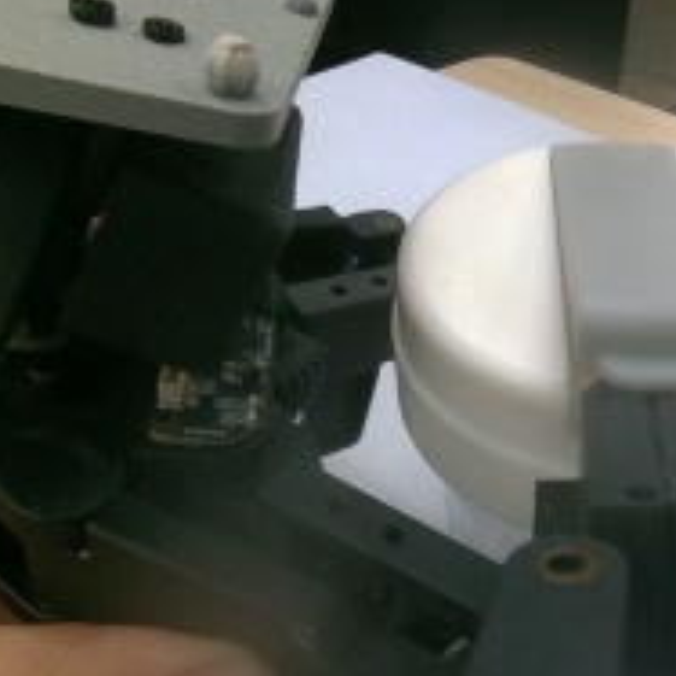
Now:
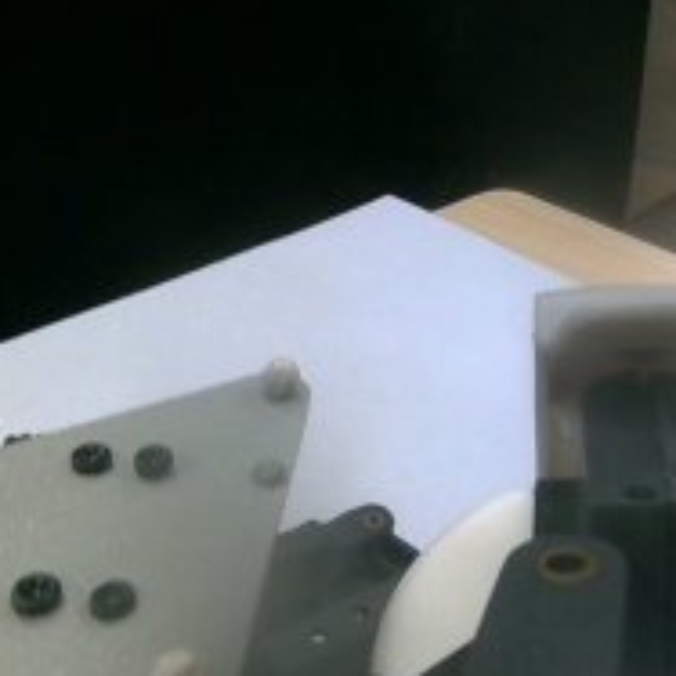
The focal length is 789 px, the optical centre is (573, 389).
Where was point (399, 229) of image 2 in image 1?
[396, 84]
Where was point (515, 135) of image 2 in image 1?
[503, 33]
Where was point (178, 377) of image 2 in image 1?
hidden
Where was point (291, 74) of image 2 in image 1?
out of view
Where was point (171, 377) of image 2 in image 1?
hidden
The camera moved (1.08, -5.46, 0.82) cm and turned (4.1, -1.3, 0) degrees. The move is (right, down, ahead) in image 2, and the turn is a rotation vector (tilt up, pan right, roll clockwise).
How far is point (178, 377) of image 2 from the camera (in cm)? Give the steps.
In image 1: hidden, so can't triangulate
Depth by eye: about 37.3 cm
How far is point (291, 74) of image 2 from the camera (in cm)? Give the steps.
In image 1: out of view, so can't triangulate
Depth by eye: about 78.8 cm
